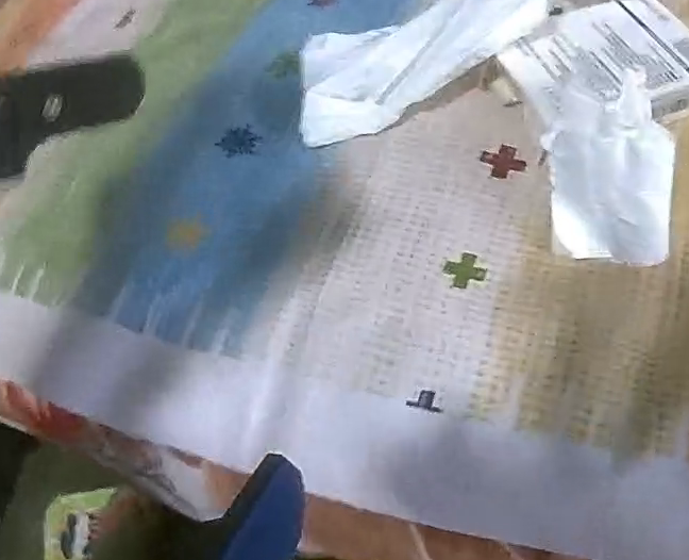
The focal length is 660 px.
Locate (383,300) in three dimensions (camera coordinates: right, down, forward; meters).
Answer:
(0.015, 0.008, 0.259)

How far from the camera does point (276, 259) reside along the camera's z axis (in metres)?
0.291

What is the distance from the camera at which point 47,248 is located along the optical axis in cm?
35.8

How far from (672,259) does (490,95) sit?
12.2 centimetres

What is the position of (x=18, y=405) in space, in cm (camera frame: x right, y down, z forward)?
(-19.7, 6.9, 34.9)

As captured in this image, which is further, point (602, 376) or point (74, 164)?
point (74, 164)

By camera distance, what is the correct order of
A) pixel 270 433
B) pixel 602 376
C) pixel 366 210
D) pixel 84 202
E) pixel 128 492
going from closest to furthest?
pixel 602 376, pixel 270 433, pixel 366 210, pixel 84 202, pixel 128 492

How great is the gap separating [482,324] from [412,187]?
0.074 meters

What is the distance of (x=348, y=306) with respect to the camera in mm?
264

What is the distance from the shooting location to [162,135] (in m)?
0.368

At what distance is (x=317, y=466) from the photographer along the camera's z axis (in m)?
0.244

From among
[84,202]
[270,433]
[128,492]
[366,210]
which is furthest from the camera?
[128,492]

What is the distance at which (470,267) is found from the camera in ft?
0.832

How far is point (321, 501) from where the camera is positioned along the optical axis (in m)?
0.243

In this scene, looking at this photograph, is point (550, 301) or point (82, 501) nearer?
point (550, 301)

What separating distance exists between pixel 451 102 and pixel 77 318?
21.6 cm

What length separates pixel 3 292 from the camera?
35.8 cm

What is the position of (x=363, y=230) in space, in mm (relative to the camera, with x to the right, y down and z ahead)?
(8, -21, 280)

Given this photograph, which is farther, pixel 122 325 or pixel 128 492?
pixel 128 492

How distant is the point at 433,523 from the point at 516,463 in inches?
1.47

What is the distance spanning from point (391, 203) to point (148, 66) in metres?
0.235

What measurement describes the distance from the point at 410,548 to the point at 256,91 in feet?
0.831

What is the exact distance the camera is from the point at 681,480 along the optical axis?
19.0cm
